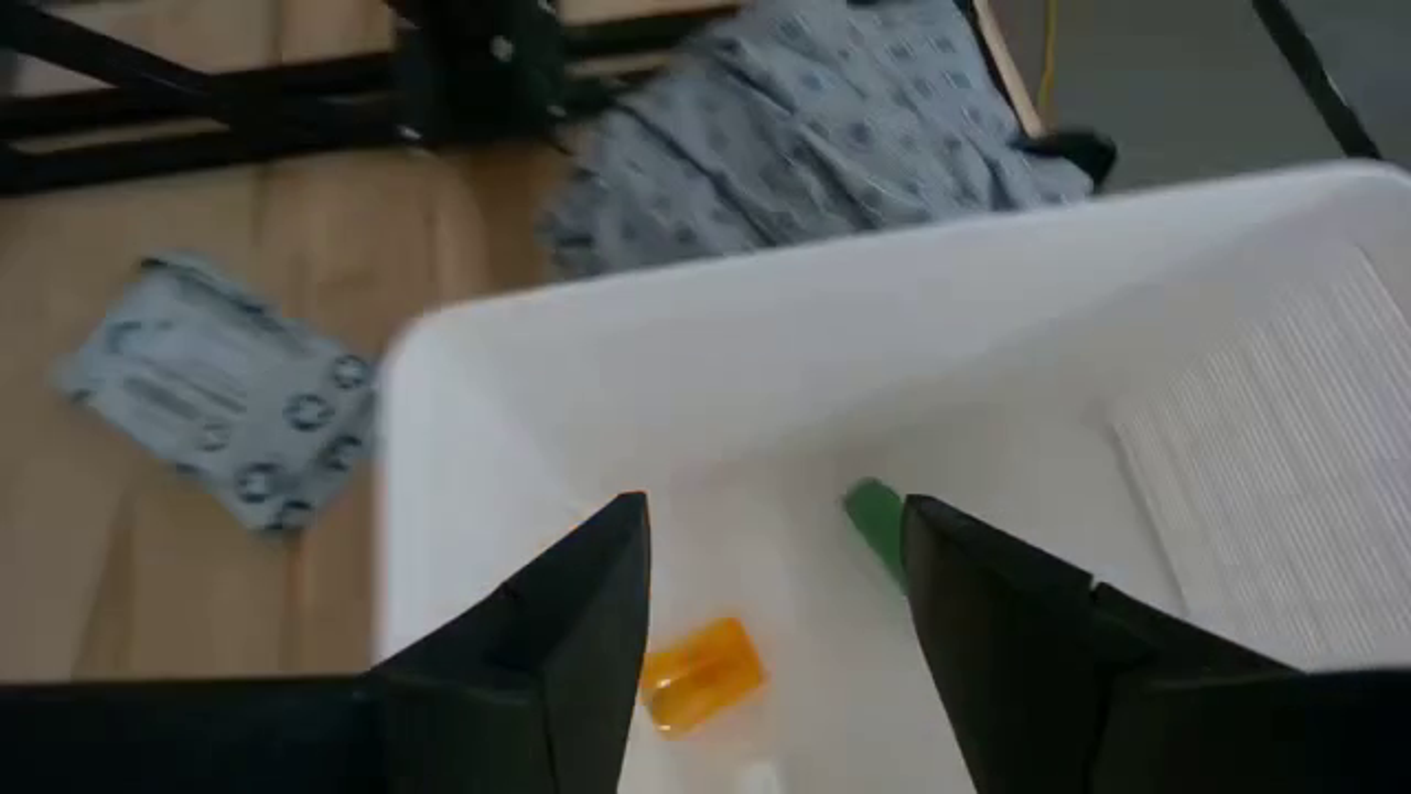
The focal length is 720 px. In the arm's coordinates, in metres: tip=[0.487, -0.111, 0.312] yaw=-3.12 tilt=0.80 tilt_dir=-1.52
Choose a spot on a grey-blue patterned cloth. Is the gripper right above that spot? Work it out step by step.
Grey-blue patterned cloth: pixel (821, 129)
Where the gripper would land: (756, 672)
Offset right in the image: about 0.041 m
Offset up in the image: about 0.281 m
Image right, in the arm's axes = (cos(yaw), sin(yaw)) = (cos(-3.12), sin(-3.12)) = (-1.000, -0.022)
Image up, in the arm's axes = (-sin(yaw), cos(yaw)) = (0.022, -1.000)
Move = offset right * image right + offset up * image up = 0.041 * (-1.000, -0.022) + 0.281 * (0.022, -1.000) = (-0.035, -0.282) m
Goal = tip + move = (0.487, -0.111) + (-0.035, -0.282) = (0.452, -0.393) m
Distance to move = sqrt((-0.035)^2 + (-0.282)^2) = 0.284 m
Lined up (within 0.02 m)? 0.284 >= 0.02, so no
